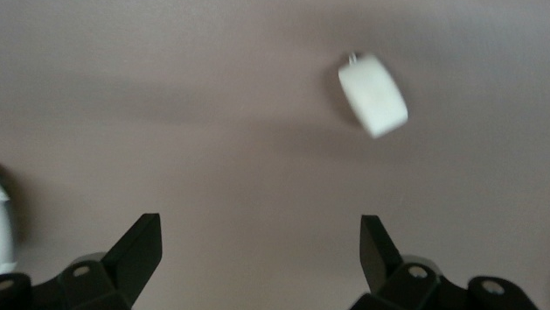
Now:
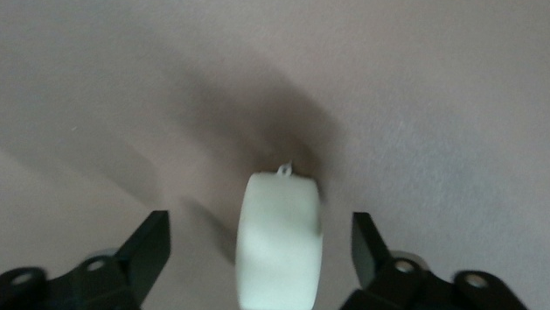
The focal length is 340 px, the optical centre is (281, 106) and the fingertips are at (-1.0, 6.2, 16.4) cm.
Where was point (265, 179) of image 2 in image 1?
[344, 69]
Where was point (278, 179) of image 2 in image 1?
[350, 65]
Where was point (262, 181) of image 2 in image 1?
[343, 70]
